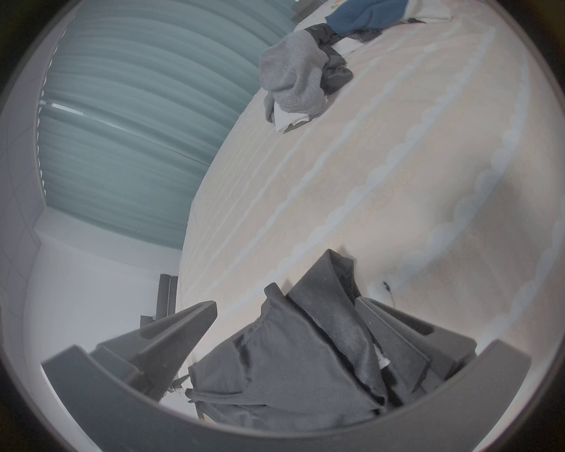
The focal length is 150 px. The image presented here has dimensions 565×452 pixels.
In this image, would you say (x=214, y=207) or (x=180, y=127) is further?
(x=180, y=127)

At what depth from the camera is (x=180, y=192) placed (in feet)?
5.12

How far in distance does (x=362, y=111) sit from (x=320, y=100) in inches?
2.85

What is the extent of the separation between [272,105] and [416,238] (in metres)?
0.39

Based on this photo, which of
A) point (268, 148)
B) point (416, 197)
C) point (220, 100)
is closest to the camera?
point (416, 197)

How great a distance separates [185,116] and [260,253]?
1.50 meters

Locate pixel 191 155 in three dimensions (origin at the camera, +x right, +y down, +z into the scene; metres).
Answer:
(-0.899, -0.696, 1.285)

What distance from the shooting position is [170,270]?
199.0 cm

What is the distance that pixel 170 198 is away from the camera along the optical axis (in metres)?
1.59

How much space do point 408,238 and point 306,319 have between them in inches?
4.50

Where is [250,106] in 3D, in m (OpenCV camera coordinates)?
(-0.192, -0.734, 0.775)

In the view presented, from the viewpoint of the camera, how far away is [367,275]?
113mm

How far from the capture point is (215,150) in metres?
1.31

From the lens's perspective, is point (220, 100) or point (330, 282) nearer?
point (330, 282)

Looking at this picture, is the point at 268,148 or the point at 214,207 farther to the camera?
the point at 214,207

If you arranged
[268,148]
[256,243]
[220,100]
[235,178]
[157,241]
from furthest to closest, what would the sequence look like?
[157,241] > [220,100] > [235,178] > [268,148] > [256,243]

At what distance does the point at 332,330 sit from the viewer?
0.11 m

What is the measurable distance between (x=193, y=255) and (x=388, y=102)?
81.3 cm

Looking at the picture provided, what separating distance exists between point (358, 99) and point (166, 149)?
1.69 m

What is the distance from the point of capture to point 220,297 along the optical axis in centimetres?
30.2

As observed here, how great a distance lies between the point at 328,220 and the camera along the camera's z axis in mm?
156

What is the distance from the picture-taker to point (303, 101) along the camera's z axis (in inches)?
7.46

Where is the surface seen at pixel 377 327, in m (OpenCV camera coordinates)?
(0.049, 0.052, 0.062)
